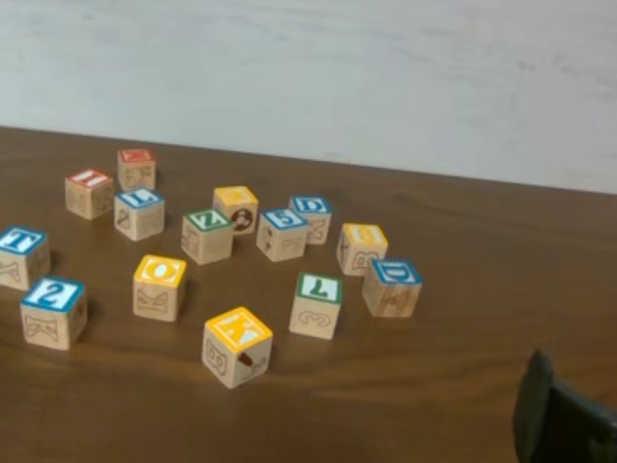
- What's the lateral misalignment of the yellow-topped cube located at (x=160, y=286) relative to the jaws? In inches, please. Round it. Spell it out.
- Left by two inches.
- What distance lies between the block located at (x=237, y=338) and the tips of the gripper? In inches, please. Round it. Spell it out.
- Nine inches.
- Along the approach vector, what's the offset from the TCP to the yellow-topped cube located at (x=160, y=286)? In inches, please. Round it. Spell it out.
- Nine inches.
